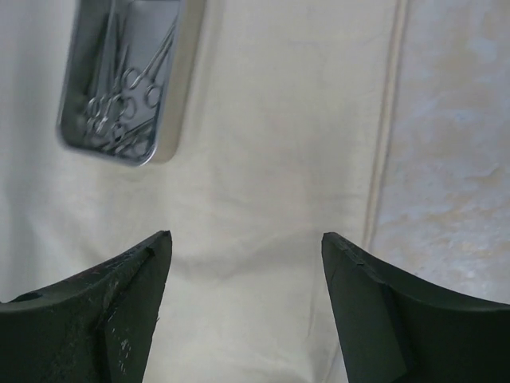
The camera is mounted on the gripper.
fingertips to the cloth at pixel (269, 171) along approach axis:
14.8 cm.
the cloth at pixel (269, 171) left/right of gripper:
Right.
